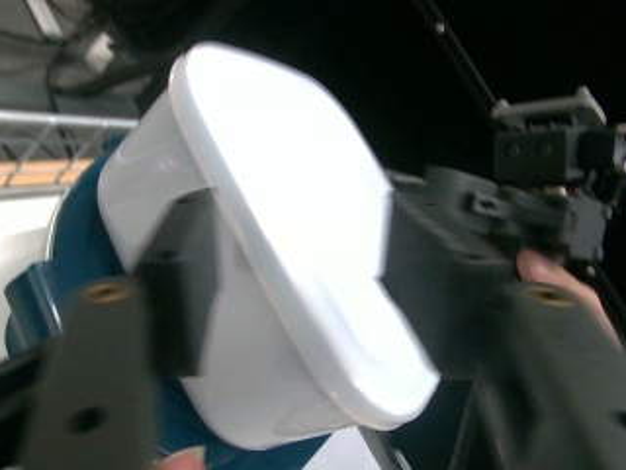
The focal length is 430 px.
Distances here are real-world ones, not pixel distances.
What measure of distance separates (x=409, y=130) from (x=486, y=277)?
1.24 meters

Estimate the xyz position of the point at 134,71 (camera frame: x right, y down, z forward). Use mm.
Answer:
(-657, -600, 1499)

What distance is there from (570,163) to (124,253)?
0.23 meters

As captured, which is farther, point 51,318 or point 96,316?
point 51,318

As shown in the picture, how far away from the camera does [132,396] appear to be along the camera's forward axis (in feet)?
0.17

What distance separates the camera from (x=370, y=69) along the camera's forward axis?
4.124 feet

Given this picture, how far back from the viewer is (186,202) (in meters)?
0.10

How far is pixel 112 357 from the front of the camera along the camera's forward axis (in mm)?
57

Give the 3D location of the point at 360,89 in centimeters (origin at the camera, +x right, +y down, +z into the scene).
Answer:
(13.9, -43.3, 127.9)

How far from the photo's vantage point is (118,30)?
1.64 m

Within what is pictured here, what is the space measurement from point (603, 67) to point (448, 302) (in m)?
1.28

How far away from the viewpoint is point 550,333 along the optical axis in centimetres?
6.9

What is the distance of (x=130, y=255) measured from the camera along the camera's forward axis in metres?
0.14

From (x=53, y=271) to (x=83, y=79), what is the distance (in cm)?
166.4

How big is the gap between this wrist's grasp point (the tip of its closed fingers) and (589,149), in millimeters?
213

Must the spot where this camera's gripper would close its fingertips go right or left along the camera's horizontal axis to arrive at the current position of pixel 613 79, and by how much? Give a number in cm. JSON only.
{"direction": "right", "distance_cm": 72.9}

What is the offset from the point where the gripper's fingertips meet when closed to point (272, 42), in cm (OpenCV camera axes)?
(-12.4, -60.9, 123.6)

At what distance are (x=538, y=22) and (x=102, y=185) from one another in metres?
1.26

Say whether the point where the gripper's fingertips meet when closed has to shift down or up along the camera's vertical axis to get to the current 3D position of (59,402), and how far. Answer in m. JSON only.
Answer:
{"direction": "down", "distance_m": 0.026}

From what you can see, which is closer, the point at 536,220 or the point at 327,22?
the point at 536,220

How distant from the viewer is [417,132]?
125.2 cm

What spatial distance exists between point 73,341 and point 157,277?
0.057 ft

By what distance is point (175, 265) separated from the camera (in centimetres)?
7.3

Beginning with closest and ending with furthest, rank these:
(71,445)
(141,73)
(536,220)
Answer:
1. (71,445)
2. (536,220)
3. (141,73)

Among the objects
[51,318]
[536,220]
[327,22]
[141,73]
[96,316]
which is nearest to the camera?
[96,316]

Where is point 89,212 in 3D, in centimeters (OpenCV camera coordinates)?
(-8.0, -0.8, 14.4)

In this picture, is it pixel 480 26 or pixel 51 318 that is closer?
pixel 51 318
